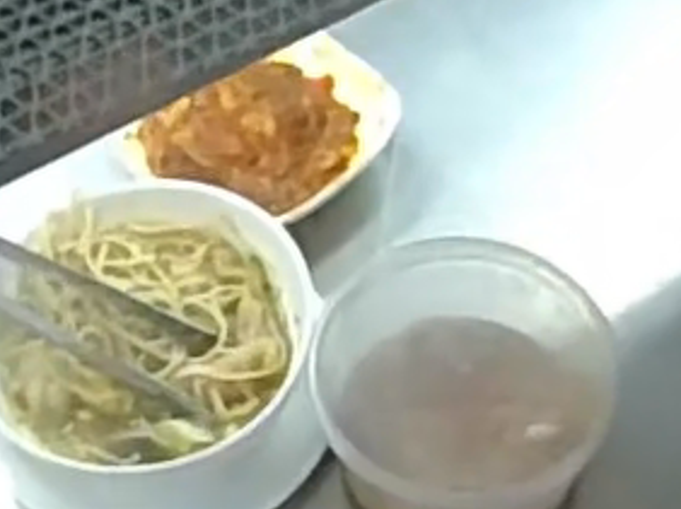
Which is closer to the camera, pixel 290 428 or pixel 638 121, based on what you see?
pixel 290 428

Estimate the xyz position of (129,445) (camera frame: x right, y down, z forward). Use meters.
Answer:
(-0.106, 0.096, 0.735)

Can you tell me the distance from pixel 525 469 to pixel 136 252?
244 millimetres

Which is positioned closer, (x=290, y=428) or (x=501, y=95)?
(x=290, y=428)

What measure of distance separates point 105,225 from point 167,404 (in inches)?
4.46

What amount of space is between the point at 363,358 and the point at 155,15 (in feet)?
1.483

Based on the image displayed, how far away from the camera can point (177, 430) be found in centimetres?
73.6

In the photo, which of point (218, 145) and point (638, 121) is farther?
point (638, 121)

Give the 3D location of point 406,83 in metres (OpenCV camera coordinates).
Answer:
(0.044, -0.114, 0.961)

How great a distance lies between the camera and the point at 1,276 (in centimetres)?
77.0

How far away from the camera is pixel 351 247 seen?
83.6 cm

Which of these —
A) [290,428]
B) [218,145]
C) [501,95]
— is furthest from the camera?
[501,95]

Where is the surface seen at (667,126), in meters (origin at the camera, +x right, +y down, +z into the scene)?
(0.220, -0.086, 0.964)

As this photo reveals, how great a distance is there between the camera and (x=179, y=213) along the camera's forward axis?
0.802 metres

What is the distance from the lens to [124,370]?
751 mm

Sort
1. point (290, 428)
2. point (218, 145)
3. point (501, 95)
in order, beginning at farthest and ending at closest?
point (501, 95), point (218, 145), point (290, 428)

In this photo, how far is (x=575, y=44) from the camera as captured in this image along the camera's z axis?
0.966 metres

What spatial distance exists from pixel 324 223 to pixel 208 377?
155 millimetres

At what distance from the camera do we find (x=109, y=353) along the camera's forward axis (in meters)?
0.761

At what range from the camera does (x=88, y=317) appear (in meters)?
0.772

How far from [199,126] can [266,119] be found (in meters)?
0.042

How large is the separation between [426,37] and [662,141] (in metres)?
0.174

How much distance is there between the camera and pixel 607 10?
37.86 inches
